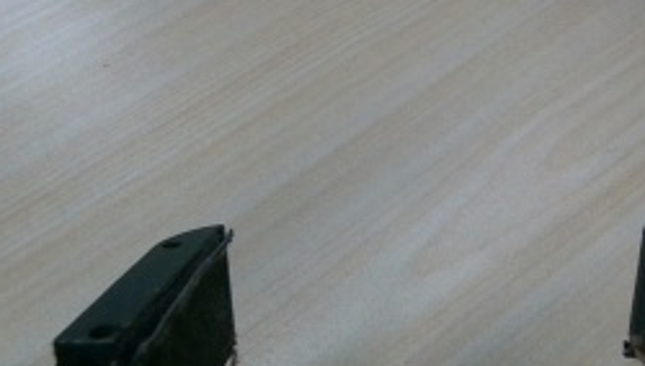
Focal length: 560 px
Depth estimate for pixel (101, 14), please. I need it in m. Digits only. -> 0.207
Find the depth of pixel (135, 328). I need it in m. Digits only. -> 0.070
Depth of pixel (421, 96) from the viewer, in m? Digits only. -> 0.172
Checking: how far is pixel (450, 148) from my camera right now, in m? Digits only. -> 0.160
